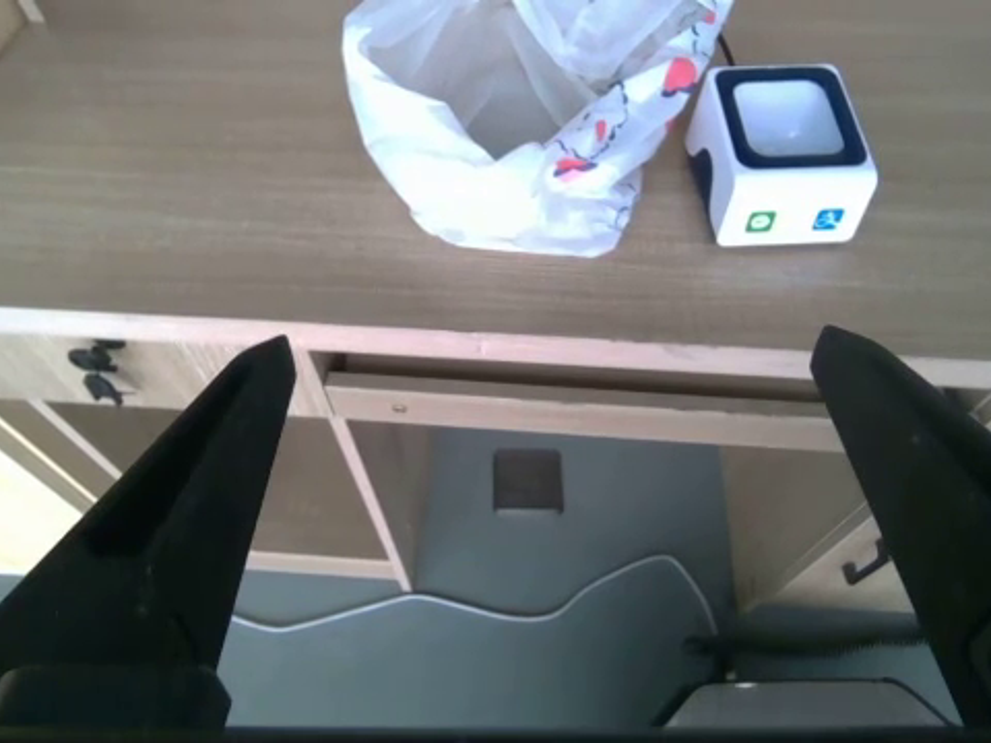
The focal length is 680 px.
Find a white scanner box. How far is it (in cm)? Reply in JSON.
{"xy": [783, 166], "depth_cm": 41.6}
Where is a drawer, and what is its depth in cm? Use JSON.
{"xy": [21, 368], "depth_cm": 51.0}
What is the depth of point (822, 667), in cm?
96.8
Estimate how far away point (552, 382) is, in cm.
52.6
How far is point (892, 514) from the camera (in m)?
0.102
